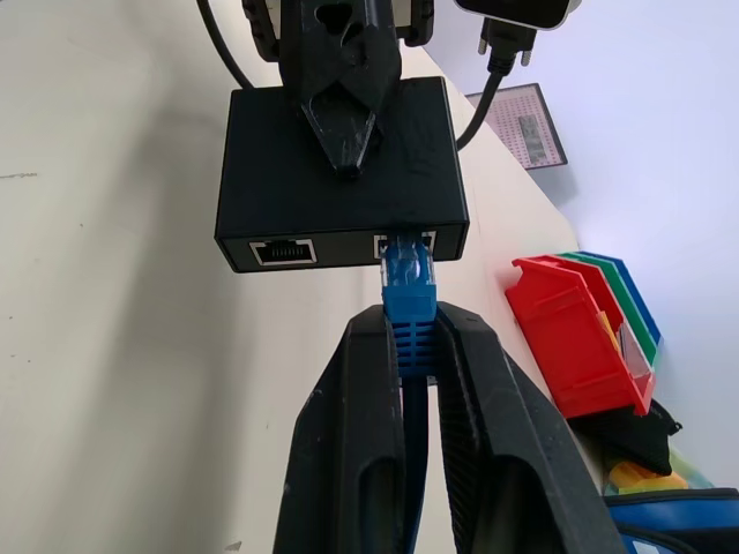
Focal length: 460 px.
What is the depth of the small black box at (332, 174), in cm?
11.1
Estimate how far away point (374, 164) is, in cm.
10.7
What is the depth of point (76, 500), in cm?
13.1
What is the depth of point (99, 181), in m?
0.179
